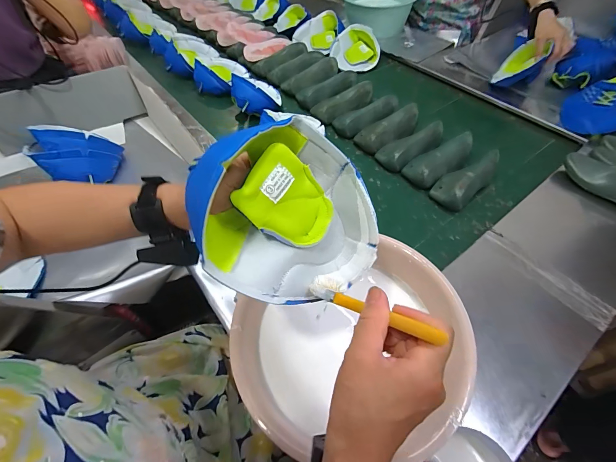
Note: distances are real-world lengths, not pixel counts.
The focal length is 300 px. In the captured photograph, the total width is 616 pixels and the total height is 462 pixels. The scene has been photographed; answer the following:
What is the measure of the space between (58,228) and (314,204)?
0.918 feet

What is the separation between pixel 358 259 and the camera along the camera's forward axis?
34.9 cm

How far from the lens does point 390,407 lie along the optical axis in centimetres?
20.4

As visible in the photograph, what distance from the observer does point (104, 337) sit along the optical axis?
51.9 centimetres

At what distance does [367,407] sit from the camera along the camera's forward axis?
205 mm

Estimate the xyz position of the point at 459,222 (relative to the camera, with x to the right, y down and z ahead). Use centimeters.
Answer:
(35.2, -2.1, 70.2)

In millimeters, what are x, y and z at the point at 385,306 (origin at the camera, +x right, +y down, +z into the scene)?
(63, 62, 245)

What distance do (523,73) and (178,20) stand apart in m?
1.489

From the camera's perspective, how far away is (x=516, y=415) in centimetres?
43.9

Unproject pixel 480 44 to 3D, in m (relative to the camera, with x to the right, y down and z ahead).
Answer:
(0.681, -0.738, 1.193)

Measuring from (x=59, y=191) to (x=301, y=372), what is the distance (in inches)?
14.70

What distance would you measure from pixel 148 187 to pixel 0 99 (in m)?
0.750

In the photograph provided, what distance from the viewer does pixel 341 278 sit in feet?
1.143

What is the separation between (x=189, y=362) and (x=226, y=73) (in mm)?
920

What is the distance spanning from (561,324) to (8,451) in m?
0.696

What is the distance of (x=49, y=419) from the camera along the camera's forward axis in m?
0.213

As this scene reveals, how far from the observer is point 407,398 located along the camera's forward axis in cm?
20.5

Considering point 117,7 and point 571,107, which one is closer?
point 571,107

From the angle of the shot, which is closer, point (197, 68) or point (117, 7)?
point (197, 68)

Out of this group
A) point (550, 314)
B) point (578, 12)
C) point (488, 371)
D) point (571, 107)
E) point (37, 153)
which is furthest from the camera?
point (578, 12)

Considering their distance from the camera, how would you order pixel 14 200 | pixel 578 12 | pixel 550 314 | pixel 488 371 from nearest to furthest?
pixel 14 200, pixel 488 371, pixel 550 314, pixel 578 12

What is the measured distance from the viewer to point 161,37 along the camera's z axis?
121.5cm
